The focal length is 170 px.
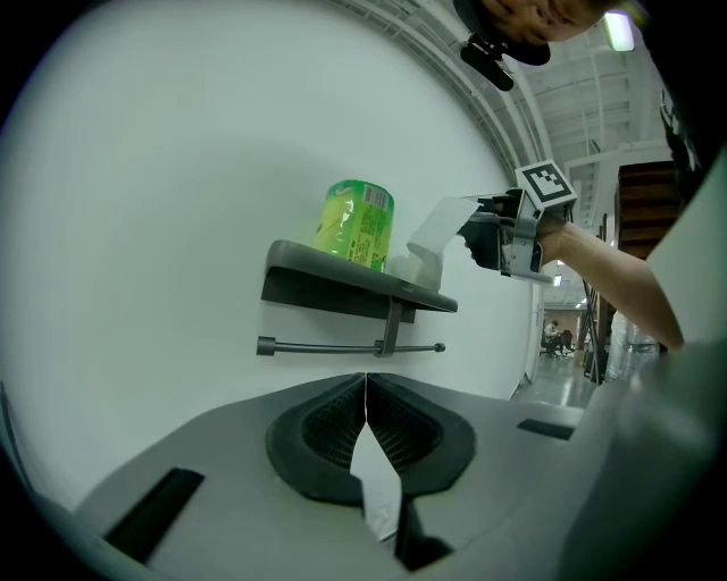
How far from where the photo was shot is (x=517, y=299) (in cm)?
95.8

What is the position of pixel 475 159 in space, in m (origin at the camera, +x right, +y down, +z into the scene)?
(0.549, -0.647, 0.640)

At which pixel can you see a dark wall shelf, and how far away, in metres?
(342,289), 0.251 metres

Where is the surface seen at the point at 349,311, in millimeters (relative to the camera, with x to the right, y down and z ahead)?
(-23, 34, 259)

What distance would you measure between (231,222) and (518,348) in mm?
1844

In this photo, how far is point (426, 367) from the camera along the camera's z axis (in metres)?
0.37

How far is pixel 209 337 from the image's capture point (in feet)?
0.51

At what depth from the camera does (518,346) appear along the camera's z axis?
110.9 centimetres

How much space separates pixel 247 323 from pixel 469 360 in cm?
62.9

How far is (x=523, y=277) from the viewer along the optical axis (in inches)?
6.71

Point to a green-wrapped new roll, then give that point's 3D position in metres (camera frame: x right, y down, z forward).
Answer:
(358, 224), at (-0.006, -0.067, 0.167)

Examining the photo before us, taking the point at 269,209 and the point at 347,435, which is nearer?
the point at 347,435

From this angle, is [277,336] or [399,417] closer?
[399,417]

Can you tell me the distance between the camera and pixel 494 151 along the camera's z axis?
1.14m

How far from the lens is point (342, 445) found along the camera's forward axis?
7.8 cm

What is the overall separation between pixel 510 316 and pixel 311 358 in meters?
1.14

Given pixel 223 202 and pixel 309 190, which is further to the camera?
pixel 309 190

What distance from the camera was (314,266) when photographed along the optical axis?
0.13 metres

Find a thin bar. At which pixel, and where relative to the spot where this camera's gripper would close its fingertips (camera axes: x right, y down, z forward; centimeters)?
(353,350), offset (-1.9, 1.1, 6.6)

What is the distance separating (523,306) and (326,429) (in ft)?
5.62
